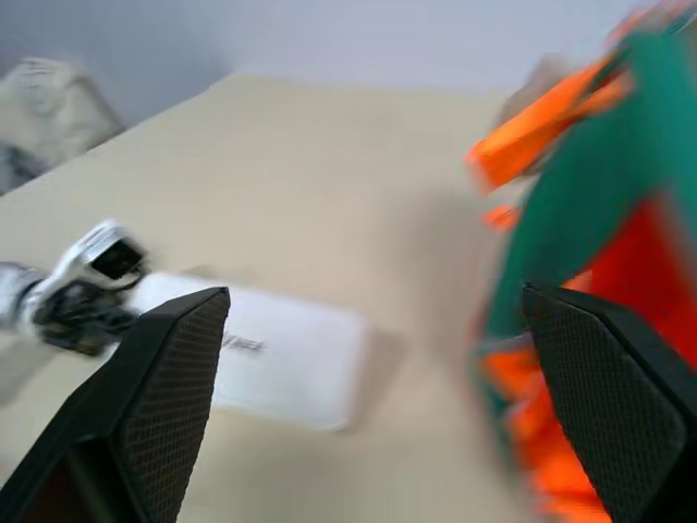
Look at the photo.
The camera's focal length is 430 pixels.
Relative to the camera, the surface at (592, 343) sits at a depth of 75 millimeters.
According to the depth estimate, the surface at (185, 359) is 75 millimeters from the camera.
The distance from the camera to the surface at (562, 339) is 86 millimeters.
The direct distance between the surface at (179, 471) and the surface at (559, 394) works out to 74 millimeters.
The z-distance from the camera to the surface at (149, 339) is 70 millimeters.
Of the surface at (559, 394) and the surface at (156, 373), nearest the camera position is the surface at (156, 373).
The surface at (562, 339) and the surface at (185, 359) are 72 millimeters apart.
